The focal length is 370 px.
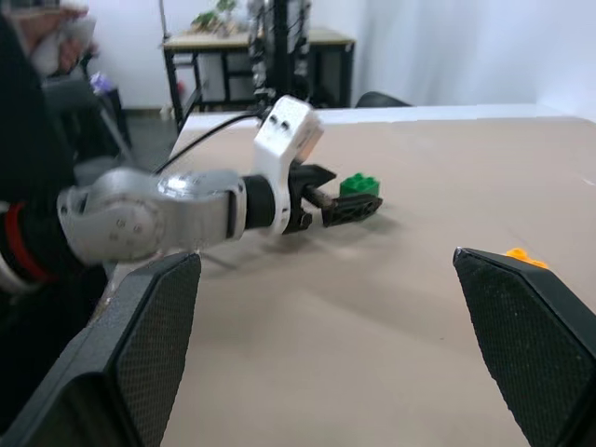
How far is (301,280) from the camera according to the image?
315mm

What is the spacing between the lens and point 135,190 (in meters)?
0.259

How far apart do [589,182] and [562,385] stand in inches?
21.96

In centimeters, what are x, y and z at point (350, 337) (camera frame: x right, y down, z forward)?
(4.1, 8.2, 26.5)

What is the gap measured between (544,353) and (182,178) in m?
0.263

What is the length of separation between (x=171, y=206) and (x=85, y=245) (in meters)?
0.066

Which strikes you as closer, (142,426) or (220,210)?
(142,426)

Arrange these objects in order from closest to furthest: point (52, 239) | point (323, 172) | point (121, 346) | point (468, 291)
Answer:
point (121, 346) < point (468, 291) < point (52, 239) < point (323, 172)

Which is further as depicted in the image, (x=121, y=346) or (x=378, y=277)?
(x=378, y=277)

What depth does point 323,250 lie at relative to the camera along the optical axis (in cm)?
35.3

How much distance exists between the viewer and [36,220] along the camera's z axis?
10.06 inches

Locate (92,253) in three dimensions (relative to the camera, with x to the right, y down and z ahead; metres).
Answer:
(-0.145, 0.022, 0.264)

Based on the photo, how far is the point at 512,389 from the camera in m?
0.076

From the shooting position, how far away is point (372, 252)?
35.1 centimetres

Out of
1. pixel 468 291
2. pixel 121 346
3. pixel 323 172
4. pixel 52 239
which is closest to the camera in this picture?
pixel 121 346

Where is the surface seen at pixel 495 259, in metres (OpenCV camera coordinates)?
(0.047, 0.008, 0.084)

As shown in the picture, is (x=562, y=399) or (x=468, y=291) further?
(x=468, y=291)

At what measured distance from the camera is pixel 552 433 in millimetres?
64

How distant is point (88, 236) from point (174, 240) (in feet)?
0.194

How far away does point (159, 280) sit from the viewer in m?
0.075

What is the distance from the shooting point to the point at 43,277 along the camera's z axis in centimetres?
27.0

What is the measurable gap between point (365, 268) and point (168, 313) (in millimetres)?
271
